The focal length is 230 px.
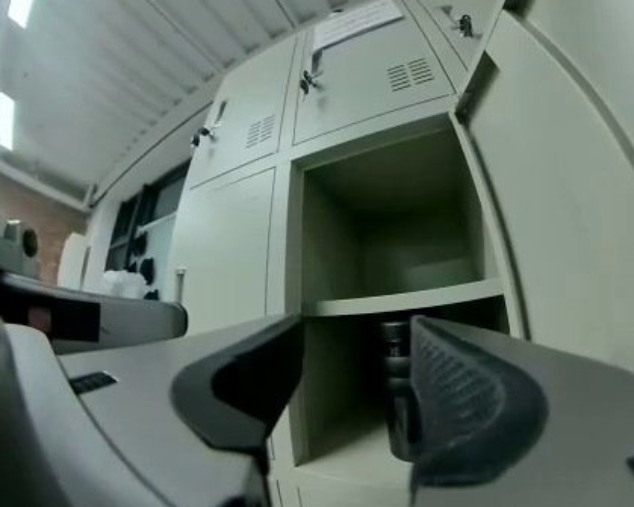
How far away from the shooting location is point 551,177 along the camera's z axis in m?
0.111

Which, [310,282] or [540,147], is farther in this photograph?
[310,282]

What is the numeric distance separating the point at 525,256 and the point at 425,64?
32.0 cm

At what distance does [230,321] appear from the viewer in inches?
13.48

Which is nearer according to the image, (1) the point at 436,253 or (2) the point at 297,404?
(2) the point at 297,404

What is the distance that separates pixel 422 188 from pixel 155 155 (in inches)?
114.50

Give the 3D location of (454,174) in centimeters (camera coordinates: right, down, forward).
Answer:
(29.6, -16.2, 41.8)

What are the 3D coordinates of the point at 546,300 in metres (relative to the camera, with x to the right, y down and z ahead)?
(0.185, 0.050, 0.138)

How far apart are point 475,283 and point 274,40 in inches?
78.11

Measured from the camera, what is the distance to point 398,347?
0.914 feet

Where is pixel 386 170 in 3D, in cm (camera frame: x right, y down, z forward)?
(13.2, -15.7, 40.3)

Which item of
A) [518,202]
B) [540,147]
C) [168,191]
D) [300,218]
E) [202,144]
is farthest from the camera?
[168,191]

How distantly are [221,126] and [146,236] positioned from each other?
9.007 ft

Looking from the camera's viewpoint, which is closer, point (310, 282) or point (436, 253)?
point (310, 282)

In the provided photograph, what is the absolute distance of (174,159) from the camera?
2324 millimetres

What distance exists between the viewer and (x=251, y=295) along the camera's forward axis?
12.99 inches

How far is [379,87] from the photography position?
293 millimetres

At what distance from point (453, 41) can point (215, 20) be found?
1866 mm

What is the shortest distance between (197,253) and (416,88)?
0.470 meters

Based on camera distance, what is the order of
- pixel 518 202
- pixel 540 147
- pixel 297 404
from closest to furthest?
pixel 540 147 → pixel 518 202 → pixel 297 404

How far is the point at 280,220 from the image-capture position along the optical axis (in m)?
0.331

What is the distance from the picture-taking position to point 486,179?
0.665 ft

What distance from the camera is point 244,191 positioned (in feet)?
1.276
